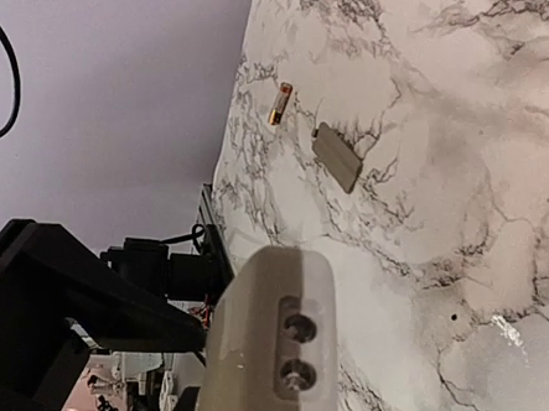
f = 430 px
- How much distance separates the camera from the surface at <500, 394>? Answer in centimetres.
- 14cm.
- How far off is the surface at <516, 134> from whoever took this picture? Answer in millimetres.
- 148mm.
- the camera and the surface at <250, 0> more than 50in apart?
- Nope.
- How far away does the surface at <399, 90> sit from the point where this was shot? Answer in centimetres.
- 22cm.
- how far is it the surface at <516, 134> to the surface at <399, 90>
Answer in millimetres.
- 88mm.
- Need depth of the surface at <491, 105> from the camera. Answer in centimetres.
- 16cm.
